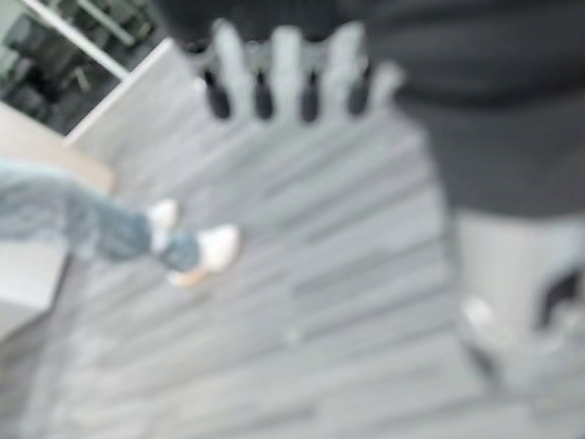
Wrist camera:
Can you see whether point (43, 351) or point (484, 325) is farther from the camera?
point (43, 351)
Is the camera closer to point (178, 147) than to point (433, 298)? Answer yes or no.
no
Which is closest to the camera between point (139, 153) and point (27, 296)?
point (27, 296)
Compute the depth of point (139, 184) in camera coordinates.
approx. 47.9 inches
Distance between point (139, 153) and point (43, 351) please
approx. 31.5 inches
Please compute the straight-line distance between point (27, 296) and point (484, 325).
approx. 56.5 inches
